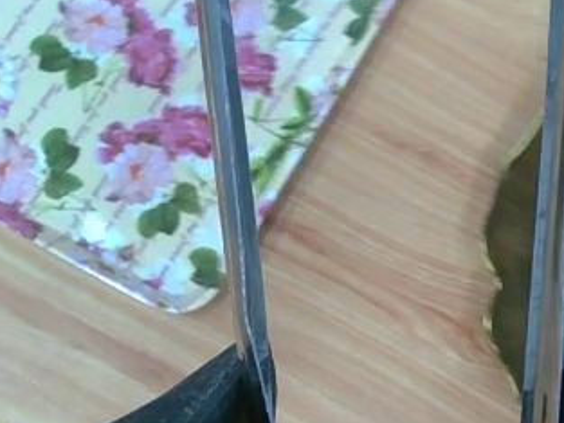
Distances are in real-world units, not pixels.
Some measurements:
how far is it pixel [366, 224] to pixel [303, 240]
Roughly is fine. about 4 centimetres
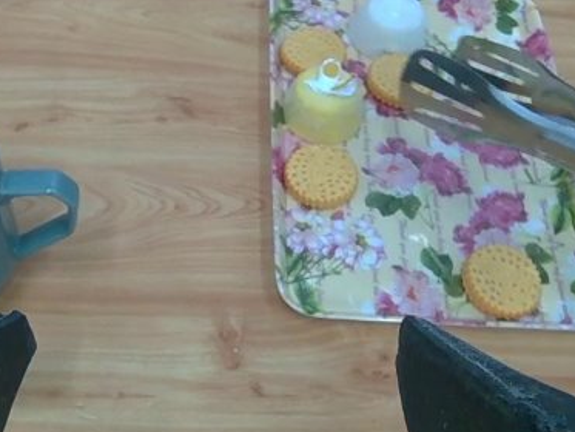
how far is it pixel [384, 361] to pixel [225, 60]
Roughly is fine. about 25 centimetres
